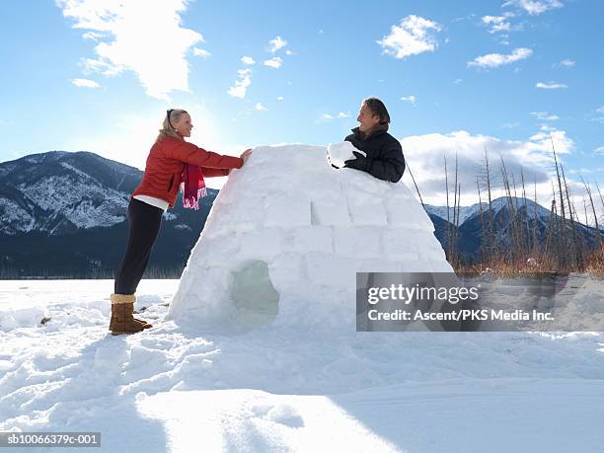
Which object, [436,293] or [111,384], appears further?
[436,293]

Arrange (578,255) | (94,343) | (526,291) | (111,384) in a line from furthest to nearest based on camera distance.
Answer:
1. (578,255)
2. (526,291)
3. (94,343)
4. (111,384)

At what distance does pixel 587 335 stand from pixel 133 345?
3.16 metres

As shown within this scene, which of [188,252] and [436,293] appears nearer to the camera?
[436,293]

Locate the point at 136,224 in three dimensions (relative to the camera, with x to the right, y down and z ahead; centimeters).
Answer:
(-121, -1, 345)

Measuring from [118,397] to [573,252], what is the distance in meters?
9.97

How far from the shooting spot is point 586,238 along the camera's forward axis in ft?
34.9

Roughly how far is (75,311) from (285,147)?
2.74 meters

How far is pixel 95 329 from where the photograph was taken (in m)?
3.67

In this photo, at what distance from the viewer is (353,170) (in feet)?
11.9

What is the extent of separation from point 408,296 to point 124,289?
2077 millimetres

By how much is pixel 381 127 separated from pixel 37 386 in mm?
2839

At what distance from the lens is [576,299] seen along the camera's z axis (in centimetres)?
580

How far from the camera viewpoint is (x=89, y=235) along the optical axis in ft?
240

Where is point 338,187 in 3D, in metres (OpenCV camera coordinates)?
(0.27, -0.30, 3.53)

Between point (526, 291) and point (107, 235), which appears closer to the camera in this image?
point (526, 291)

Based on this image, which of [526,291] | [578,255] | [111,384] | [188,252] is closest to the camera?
[111,384]

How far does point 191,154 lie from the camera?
3457 millimetres

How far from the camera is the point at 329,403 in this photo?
1.86m

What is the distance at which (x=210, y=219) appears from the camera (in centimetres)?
386

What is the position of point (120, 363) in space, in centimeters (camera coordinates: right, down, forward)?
(-98, 74, 254)

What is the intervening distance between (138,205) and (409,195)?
2.11 m

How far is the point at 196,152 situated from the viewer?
347 centimetres
